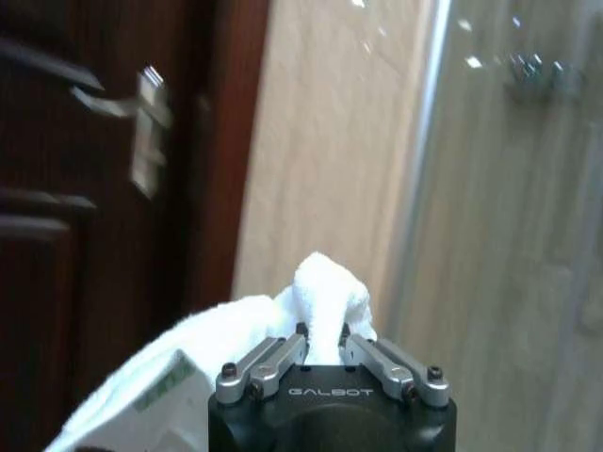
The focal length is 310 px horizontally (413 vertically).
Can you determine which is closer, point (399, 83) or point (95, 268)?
point (95, 268)

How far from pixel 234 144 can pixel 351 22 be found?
1.001 feet

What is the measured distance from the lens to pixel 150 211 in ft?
1.698

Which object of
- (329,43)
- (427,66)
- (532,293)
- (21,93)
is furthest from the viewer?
(427,66)

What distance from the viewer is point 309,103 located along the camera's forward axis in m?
0.565

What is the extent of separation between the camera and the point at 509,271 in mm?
692

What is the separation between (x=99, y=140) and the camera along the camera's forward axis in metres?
0.461

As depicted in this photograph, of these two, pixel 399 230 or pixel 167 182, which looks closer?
pixel 167 182

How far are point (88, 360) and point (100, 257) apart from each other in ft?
0.426

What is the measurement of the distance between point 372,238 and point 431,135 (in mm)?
277

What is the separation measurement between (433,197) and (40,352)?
0.844m

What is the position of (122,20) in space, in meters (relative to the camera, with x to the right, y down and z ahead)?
(-0.272, -0.235, 0.456)

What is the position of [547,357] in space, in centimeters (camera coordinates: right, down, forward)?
(51.9, 20.3, 64.8)

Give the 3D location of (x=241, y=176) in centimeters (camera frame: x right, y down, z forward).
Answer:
(-10.2, -6.6, 50.1)

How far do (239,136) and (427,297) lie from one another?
0.588 metres

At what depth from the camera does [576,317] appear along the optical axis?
597mm

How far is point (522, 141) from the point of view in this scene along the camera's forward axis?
0.697 metres

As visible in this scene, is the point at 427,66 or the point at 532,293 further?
the point at 427,66

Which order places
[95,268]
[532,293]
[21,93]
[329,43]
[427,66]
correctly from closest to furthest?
[21,93] → [95,268] → [329,43] → [532,293] → [427,66]

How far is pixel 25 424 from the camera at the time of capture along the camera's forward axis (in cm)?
46.3

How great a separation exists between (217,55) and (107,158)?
0.692 ft

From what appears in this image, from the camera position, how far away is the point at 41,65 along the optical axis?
410 millimetres

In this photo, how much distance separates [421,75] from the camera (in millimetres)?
766
